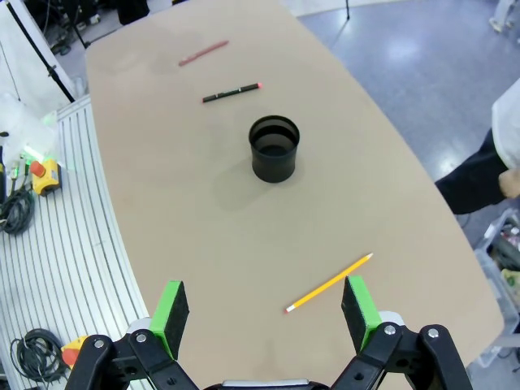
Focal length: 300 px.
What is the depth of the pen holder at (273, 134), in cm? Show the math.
Actual size ≈ 12.0 cm
Edge pixels: (274, 115), (274, 182)
Size in pixels = 182 − 115 = 67 px
Distance = focal length × actual size ÷ size in pixels = 300 × 12.0 ÷ 67 = 53.7 cm
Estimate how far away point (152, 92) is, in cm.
63.7
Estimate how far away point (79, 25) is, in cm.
217.1
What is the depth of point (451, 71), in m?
1.872
